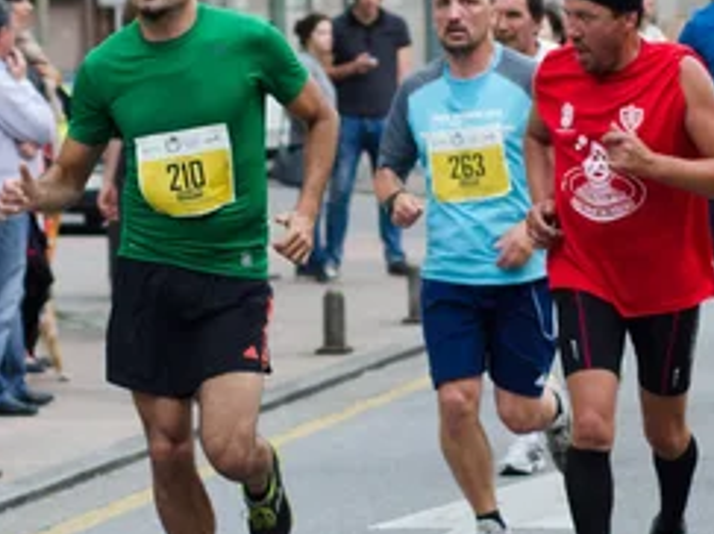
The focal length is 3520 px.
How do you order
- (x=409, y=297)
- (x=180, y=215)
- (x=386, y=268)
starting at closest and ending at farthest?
(x=180, y=215)
(x=409, y=297)
(x=386, y=268)

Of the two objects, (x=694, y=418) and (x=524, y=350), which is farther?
(x=694, y=418)

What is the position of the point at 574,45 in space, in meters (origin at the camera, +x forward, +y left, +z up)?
(9.49, -0.59, 0.60)

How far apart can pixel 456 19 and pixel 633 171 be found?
1784mm

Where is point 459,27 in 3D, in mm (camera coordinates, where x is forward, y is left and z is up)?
(10820, -315, 734)

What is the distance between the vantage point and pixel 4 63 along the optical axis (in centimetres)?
1542

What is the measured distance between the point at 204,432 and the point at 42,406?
6.88m

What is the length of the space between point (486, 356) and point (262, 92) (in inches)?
76.6

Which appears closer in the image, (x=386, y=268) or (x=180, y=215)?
(x=180, y=215)

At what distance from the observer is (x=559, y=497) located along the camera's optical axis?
40.9 feet

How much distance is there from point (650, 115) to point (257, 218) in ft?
3.59

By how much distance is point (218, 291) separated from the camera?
917 centimetres

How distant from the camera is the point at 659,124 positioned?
30.9 ft

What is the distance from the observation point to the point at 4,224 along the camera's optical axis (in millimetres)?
15202

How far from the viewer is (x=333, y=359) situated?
59.4ft

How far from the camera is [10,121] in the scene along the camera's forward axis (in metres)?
15.2

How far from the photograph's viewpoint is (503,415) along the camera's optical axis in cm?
1114

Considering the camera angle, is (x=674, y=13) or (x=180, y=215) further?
(x=674, y=13)

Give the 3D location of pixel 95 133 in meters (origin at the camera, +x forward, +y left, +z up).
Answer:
(9.27, 0.69, 0.35)

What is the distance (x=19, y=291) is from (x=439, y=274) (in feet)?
15.5

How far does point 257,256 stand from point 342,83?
49.2 ft

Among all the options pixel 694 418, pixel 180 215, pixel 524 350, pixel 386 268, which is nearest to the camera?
pixel 180 215

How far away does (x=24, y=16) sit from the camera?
619 inches
